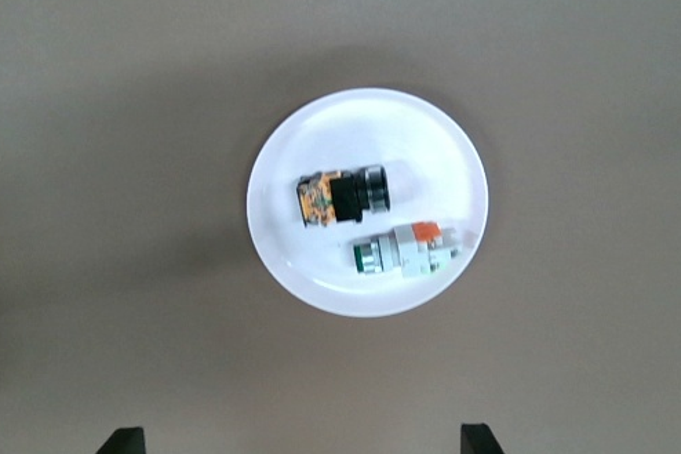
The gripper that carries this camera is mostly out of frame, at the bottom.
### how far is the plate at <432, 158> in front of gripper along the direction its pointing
0.256 m.

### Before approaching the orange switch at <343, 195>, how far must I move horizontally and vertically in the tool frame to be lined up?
Right: 0.017 m; up: 0.066 m.

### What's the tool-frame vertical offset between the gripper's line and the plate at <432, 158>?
Up: 0.094 m.

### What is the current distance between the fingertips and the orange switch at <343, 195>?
0.248 m.

